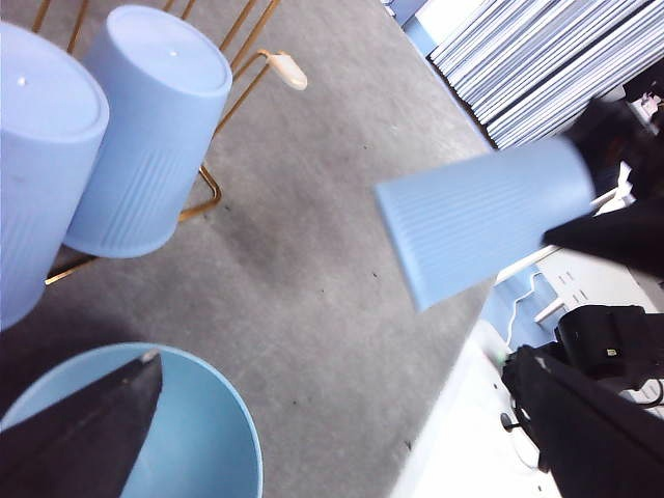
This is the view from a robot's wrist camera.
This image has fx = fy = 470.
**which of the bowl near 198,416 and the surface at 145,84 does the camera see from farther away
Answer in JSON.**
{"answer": "bowl near 198,416"}

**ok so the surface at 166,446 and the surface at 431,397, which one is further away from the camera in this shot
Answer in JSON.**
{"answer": "surface at 431,397"}

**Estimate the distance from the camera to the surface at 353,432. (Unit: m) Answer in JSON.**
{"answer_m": 0.364}

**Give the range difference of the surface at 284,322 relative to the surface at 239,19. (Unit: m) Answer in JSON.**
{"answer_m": 0.060}

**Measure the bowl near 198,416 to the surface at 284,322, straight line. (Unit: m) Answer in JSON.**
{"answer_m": 0.123}

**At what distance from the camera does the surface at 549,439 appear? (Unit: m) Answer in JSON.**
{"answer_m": 0.104}

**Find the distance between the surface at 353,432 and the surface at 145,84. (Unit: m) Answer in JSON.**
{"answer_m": 0.284}

